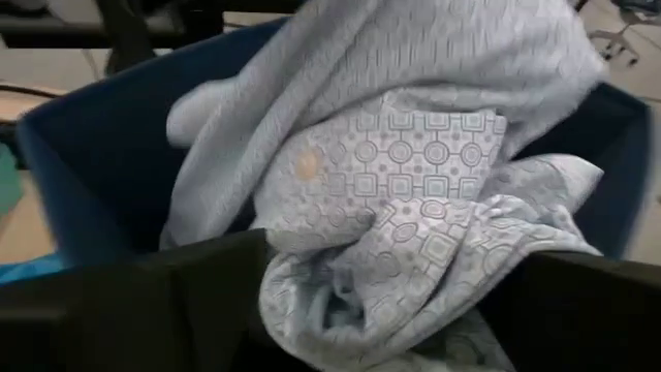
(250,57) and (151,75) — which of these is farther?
(250,57)

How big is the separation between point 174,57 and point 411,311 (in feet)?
0.843

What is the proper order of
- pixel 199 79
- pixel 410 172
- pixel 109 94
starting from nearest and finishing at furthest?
pixel 410 172 < pixel 109 94 < pixel 199 79

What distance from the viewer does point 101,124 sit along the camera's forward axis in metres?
0.230

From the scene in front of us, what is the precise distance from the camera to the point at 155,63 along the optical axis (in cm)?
24.8

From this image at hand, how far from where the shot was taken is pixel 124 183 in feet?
0.852

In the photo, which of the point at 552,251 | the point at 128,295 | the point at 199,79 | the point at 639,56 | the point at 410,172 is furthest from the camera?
the point at 639,56

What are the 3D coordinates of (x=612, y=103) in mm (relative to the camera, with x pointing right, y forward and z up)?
(232, 273, 69)

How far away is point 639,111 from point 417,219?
0.284m

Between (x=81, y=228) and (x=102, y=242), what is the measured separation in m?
0.021

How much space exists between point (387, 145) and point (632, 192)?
0.652ft

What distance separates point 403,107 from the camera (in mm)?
107

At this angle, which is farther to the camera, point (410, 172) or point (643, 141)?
point (643, 141)

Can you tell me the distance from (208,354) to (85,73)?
28.76 inches

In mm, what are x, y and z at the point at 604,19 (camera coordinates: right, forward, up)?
(3027, 3681, 1865)

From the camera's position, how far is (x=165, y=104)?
264 mm

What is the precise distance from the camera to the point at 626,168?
0.233 metres

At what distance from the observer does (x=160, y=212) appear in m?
0.296

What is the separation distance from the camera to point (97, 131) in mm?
229

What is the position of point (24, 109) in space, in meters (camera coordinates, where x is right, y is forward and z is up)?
(-0.485, 0.524, 0.124)

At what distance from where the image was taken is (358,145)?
0.110 meters
